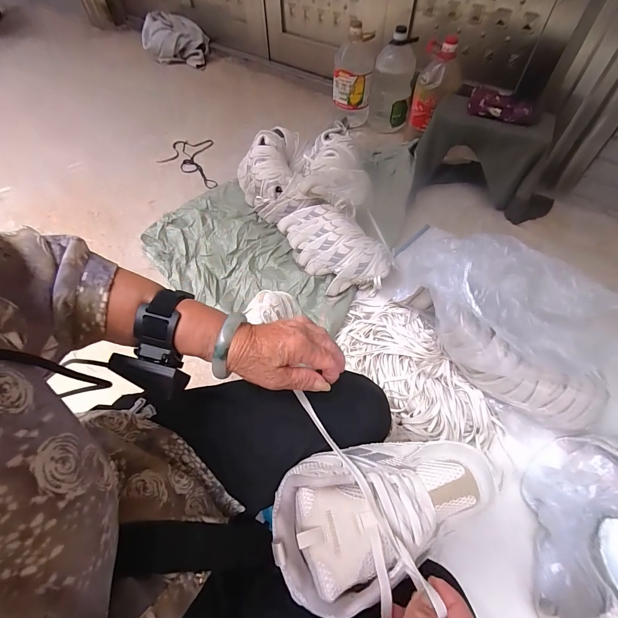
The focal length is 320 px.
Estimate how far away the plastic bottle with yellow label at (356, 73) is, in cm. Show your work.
Edges: (361, 21), (349, 125)
Real size ≈ 44.6 cm
Apparent size = √((361 - 349)² + (125 - 21)²) = 105 px
Distance = focal length · real size / apparent size = 320 · 44.6 / 105 = 135.9 cm
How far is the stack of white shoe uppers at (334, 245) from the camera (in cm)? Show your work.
Edges: (308, 207), (379, 285)
Real size ≈ 31.7 cm
Apparent size = √((379 - 308)² + (285 - 207)²) = 105 px
Distance = focal length · real size / apparent size = 320 · 31.7 / 105 = 96.6 cm
